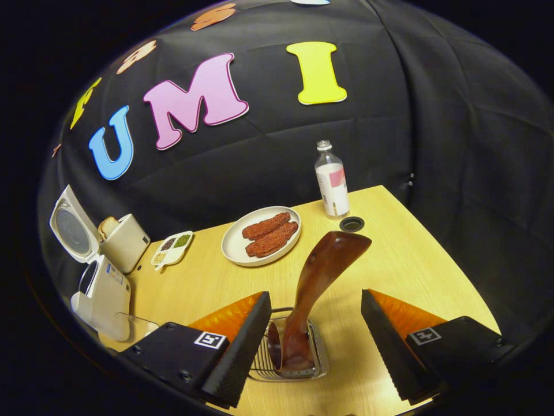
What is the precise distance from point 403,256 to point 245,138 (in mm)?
577

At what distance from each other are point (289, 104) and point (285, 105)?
0.014 metres

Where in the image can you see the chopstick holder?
[301,374]

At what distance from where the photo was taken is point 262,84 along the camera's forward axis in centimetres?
48.3

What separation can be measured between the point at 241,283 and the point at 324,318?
183 mm

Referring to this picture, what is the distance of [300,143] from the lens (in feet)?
1.933

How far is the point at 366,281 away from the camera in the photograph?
24.2 centimetres

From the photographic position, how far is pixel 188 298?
1.099ft

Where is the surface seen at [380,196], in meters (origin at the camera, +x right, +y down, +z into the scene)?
(0.271, -0.038, 0.435)

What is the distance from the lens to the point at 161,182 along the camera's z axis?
612mm

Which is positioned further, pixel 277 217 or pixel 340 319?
pixel 277 217

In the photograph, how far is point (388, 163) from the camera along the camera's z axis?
0.635 meters

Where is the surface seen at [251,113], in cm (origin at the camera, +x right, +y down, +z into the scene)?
(-9.8, -34.9, 53.3)

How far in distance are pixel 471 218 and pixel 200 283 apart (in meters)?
0.861

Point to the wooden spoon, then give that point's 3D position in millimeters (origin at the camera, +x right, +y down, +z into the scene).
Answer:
[313, 283], at (21, 54, 106)

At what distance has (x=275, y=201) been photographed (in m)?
0.687

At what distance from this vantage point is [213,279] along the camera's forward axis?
370 millimetres

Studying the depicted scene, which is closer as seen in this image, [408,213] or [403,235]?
[403,235]

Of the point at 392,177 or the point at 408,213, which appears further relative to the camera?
the point at 392,177
